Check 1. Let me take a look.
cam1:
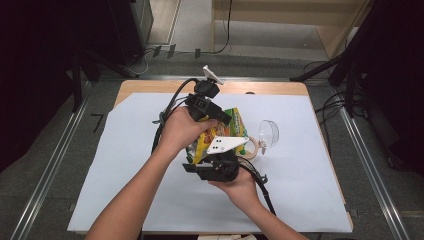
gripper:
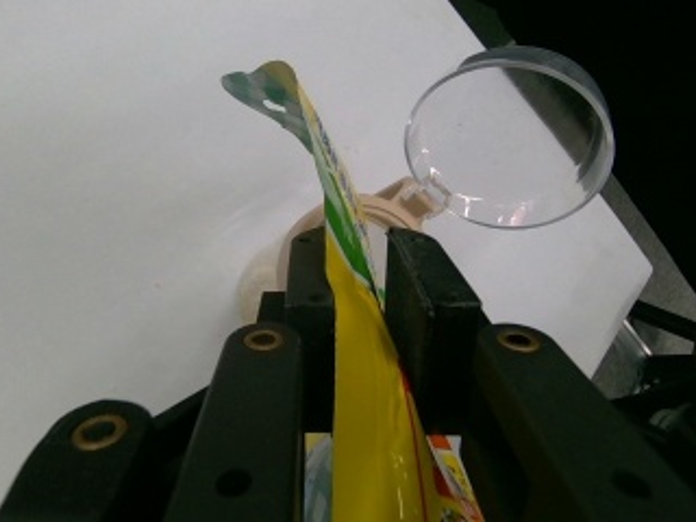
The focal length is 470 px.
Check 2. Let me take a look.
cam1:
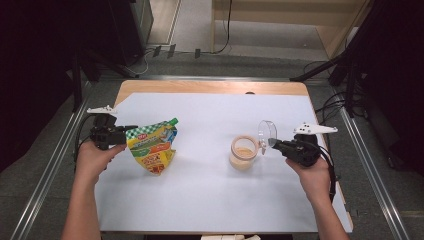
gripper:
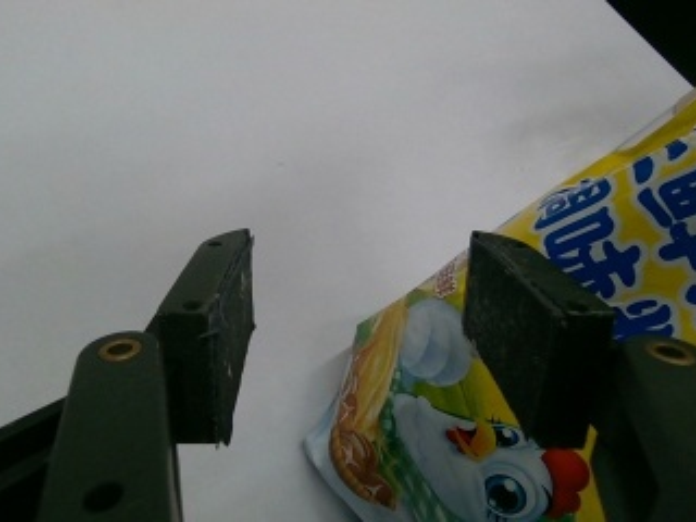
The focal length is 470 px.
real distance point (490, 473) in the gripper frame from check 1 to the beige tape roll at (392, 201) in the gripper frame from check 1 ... 179 millimetres
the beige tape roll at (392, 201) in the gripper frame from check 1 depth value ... 239 millimetres
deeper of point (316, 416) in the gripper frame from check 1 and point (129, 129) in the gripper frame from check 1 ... point (129, 129) in the gripper frame from check 1
